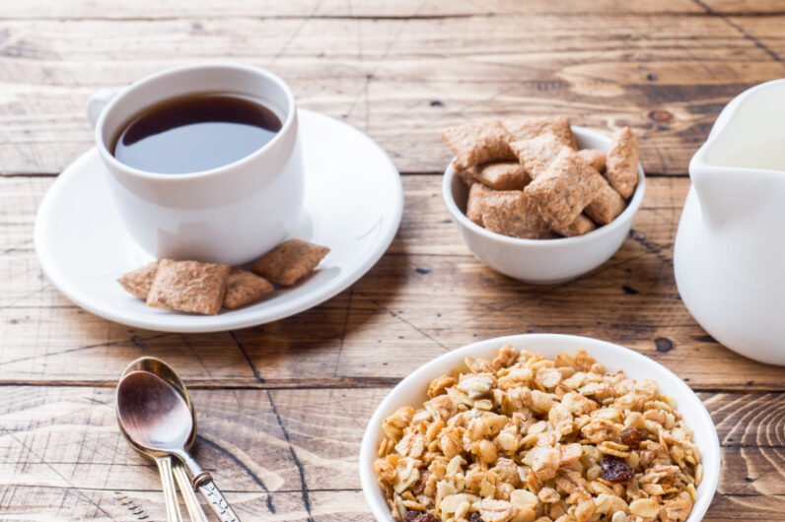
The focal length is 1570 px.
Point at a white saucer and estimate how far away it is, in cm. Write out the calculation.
Location: (329, 222)
Edge pixels: (41, 264), (402, 204)
Size in pixels = √((402 − 41)² + (264 − 204)²) = 366 px
Physical size ≈ 15.6 cm
Distance = focal length × physical size ÷ size in pixels = 1570 × 15.6 ÷ 366 = 66.9 cm
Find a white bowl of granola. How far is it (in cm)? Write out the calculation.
Location: (541, 467)
Edge pixels: (363, 470), (720, 464)
Size in pixels = √((720 − 363)² + (470 − 464)²) = 357 px
Physical size ≈ 12.5 cm
Distance = focal length × physical size ÷ size in pixels = 1570 × 12.5 ÷ 357 = 55.0 cm
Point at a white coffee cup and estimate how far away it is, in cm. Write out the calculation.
Location: (210, 195)
Edge pixels: (99, 92), (289, 235)
Size in pixels = √((289 − 99)² + (235 − 92)²) = 238 px
Physical size ≈ 9.7 cm
Distance = focal length × physical size ÷ size in pixels = 1570 × 9.7 ÷ 238 = 64.0 cm
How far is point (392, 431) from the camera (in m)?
0.56
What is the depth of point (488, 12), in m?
0.83
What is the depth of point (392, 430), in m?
0.56
